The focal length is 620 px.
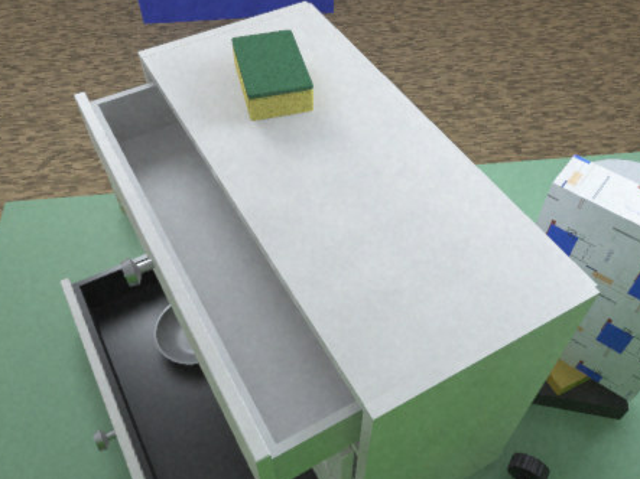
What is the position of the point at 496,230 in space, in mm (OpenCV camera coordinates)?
(156, -8, 551)

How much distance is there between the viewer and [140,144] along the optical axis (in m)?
0.756

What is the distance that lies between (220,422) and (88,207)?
1.580ft

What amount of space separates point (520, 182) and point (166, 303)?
25.76 inches

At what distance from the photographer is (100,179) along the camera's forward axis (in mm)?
2087

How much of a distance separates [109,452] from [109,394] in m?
0.102

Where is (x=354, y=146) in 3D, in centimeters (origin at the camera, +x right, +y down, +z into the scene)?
(3.5, -9.3, 61.9)

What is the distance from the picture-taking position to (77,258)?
1025 millimetres

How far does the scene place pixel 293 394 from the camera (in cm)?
55.4

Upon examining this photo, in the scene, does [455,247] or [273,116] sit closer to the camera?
[455,247]

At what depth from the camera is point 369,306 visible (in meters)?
0.503

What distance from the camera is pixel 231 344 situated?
586 mm

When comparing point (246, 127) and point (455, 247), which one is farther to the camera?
point (246, 127)

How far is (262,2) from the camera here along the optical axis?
263.0 cm

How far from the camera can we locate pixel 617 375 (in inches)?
31.17

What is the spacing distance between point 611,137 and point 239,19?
1.577 m
